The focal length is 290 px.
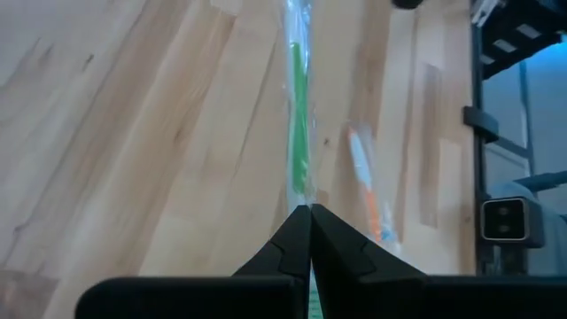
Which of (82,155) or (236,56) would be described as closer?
(82,155)

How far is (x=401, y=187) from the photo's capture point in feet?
0.987

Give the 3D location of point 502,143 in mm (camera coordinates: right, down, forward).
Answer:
(1299, -109, 1696)

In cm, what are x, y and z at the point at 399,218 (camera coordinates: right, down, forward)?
(11.5, 5.7, 28.9)

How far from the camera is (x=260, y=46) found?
287 mm

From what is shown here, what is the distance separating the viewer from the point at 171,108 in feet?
0.787

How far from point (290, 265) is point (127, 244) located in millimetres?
184

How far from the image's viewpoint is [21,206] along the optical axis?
188 mm

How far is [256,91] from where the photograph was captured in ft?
0.893

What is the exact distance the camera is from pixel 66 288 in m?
0.184

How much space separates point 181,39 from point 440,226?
1.051 ft

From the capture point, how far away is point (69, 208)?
19.6cm

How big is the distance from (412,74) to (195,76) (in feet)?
0.854

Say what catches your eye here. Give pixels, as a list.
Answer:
- handle [301, 191]

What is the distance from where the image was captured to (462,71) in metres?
0.392

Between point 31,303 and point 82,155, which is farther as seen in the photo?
point 82,155

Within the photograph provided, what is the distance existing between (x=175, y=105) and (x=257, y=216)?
116 millimetres

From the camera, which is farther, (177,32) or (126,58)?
(177,32)
